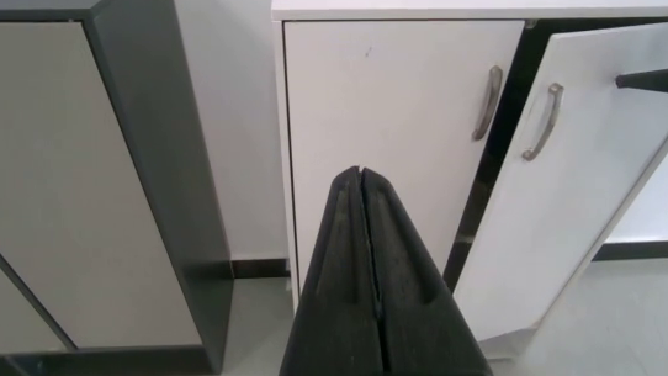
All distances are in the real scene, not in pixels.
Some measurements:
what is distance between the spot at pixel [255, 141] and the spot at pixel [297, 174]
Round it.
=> ~31 cm
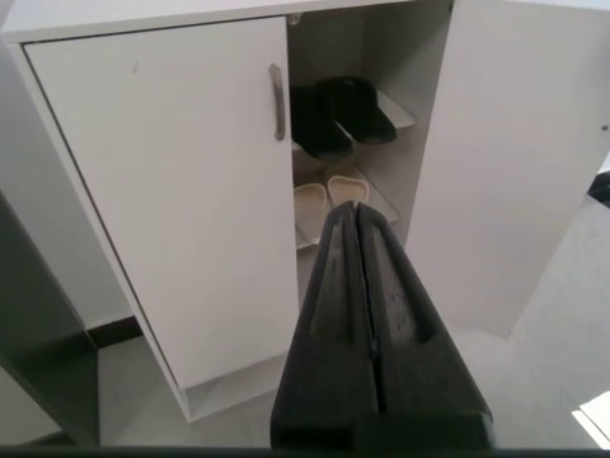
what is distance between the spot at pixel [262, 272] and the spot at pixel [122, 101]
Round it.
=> ~32 cm
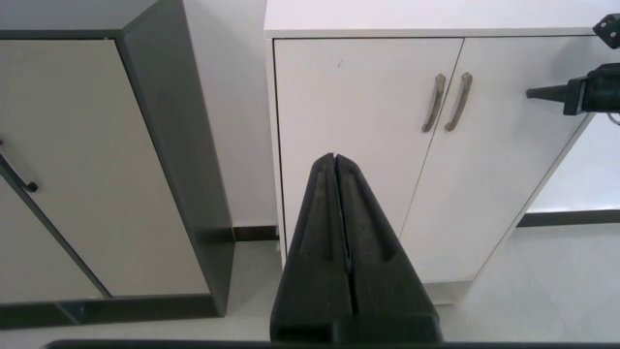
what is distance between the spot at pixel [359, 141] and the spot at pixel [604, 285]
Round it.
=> ~102 cm
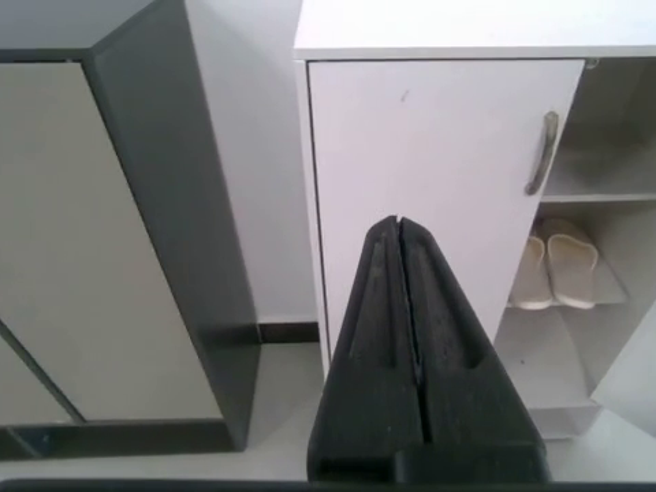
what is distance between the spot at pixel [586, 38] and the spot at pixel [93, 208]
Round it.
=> ~51 cm
